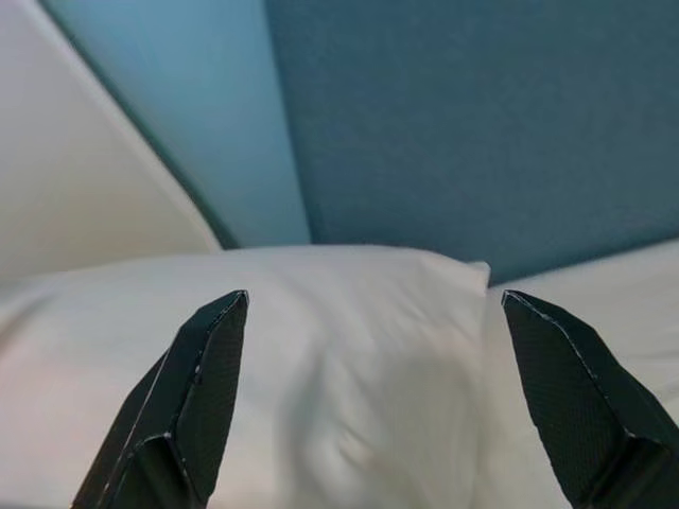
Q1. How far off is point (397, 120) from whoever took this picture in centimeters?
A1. It's about 32.7 centimeters away.

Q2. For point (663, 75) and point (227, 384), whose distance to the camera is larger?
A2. Point (663, 75) is further.

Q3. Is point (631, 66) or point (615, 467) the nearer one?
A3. I'd say point (615, 467).

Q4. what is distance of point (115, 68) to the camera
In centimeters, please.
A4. About 36.7 centimeters from the camera.

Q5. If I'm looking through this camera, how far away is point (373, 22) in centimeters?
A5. Roughly 28.2 centimeters.

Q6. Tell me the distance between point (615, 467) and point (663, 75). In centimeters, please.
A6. They're about 35.6 centimeters apart.

